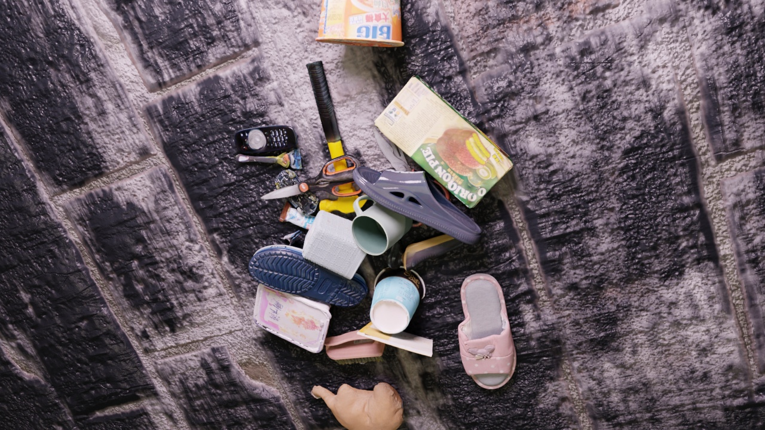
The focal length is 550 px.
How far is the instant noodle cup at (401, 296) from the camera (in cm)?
111.4
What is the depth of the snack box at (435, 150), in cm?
99.6
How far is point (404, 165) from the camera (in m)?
1.057
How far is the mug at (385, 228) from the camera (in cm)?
105.4
